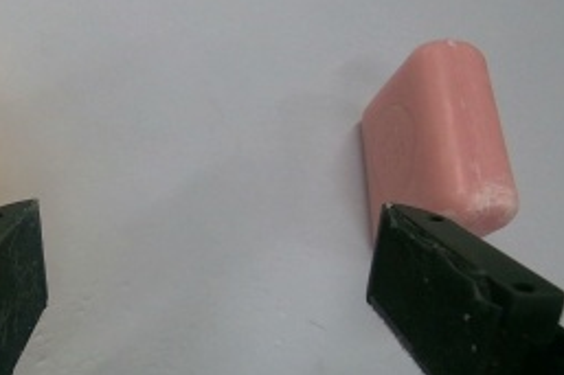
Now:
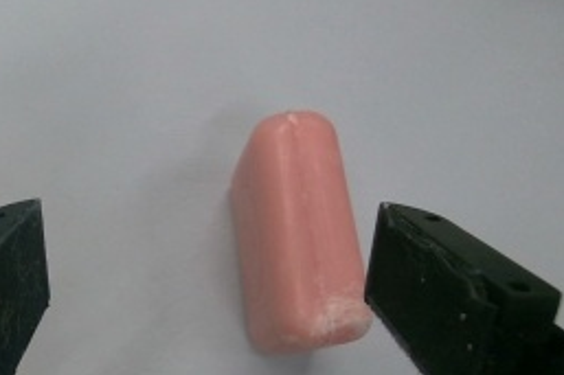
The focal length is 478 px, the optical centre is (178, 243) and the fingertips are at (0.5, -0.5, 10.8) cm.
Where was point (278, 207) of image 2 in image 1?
[438, 109]
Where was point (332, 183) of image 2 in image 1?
[485, 97]
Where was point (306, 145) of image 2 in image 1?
[462, 65]
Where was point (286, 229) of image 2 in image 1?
[445, 125]
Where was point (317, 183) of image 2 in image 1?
[472, 95]
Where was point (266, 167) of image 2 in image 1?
[426, 77]
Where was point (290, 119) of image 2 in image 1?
[449, 43]
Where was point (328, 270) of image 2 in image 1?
[483, 162]
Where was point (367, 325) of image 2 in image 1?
[515, 211]
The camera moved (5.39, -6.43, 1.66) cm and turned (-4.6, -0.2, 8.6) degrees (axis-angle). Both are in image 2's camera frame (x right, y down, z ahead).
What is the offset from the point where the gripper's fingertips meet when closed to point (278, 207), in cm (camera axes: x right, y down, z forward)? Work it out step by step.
Same point in image 1: (438, 109)
Lens distortion: small
With the camera's turn undone = (438, 109) rotated by (4.6, 0.2, -8.6) degrees = (421, 27)
Shift in y = 27 - 207 = -180 px
Pixels from centre = 27 - 243 = -216 px
Depth = (focal length × move down - pixels from centre × move ahead) / shift = (478 × (-6.43) - (-216) × 1.66) / (-180) = (-3073.54 - (-358.56)) / (-180) = -2714.98 / (-180) = 15.1 cm
Right of the camera = (x - centre x) × depth / focal length = (278 - 178) × 15.1 / 478 = 3.2 cm
Down from the camera = (y - centre y) × depth / focal length = (207 - 243) × 15.1 / 478 = -1.1 cm
Offset = (right, down, depth) - fingertips = (3.2, -1.1, 15.1) - (0.5, -0.5, 10.8) = (2.7, -0.6, 4.3) cm
Is that point where the fingertips would close? no
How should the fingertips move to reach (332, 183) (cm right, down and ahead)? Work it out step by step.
Same point in image 1: (485, 97)
Lens distortion: small
With the camera's turn undone = (485, 97) rotated by (4.6, 0.2, -8.6) degrees = (468, 7)
Shift in y = 7 - 183 = -176 px
Pixels from centre = 7 - 243 = -236 px
Depth = (focal length × move down - pixels from centre × move ahead) / shift = (478 × (-6.43) - (-236) × 1.66) / (-176) = (-3073.54 - (-391.76)) / (-176) = -2681.78 / (-176) = 15.2 cm
Right of the camera = (x - centre x) × depth / focal length = (332 - 178) × 15.2 / 478 = 4.9 cm
Down from the camera = (y - centre y) × depth / focal length = (183 - 243) × 15.2 / 478 = -1.9 cm
Offset = (right, down, depth) - fingertips = (4.9, -1.9, 15.2) - (0.5, -0.5, 10.8) = (4.4, -1.4, 4.4) cm
Is that point where the fingertips would close? no
